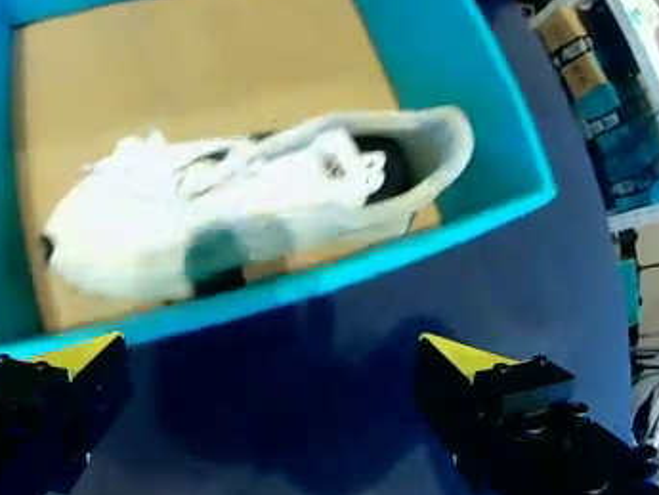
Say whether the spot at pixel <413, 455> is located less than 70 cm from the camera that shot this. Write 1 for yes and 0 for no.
1

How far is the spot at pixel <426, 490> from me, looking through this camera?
34.6 cm

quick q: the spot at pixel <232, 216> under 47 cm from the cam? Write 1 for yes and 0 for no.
1

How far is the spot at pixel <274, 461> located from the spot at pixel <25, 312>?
22.7 cm

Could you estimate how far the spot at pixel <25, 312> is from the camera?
22.4 cm

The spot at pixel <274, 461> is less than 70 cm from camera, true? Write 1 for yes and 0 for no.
1

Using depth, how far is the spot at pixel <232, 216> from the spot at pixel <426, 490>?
33.1 cm

